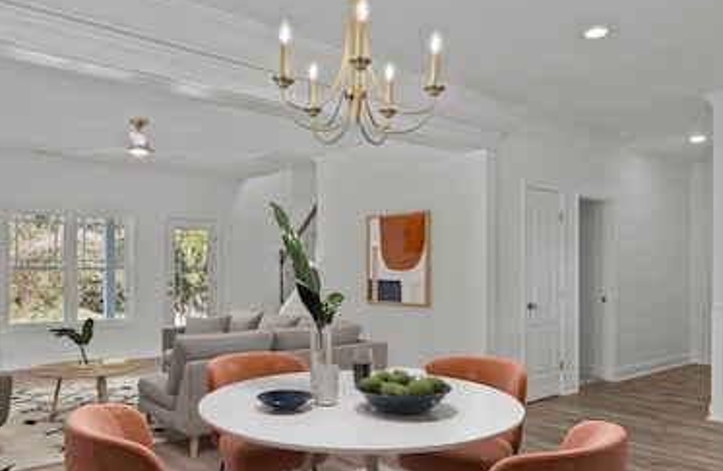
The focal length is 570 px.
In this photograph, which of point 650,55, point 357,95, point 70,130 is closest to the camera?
point 357,95

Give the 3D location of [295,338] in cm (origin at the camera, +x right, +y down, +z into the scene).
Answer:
(-49, 76, 415)

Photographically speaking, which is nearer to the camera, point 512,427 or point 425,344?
point 512,427

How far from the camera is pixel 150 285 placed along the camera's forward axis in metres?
8.02

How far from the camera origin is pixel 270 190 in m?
8.69

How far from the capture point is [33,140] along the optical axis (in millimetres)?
6336

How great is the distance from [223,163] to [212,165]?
26 centimetres

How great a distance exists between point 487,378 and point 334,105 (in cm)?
270

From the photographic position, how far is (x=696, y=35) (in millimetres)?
3727

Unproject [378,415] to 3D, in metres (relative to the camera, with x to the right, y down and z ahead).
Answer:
(0.05, 0.58, 1.82)

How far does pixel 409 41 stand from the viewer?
373 centimetres

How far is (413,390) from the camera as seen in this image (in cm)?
178

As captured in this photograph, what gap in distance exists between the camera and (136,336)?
784 cm

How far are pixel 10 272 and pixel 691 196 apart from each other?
8.73m

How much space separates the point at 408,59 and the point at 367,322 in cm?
305

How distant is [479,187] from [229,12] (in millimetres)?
2737

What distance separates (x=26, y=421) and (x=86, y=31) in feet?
10.8

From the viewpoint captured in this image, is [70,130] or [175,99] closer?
[175,99]

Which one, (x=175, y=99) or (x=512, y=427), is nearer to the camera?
(x=512, y=427)

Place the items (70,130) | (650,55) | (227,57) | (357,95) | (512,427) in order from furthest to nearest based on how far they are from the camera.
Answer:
(70,130) → (650,55) → (227,57) → (357,95) → (512,427)

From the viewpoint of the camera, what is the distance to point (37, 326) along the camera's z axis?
705 cm

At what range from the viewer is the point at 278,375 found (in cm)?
264

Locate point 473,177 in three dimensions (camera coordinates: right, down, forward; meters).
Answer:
(1.00, -0.51, 5.24)
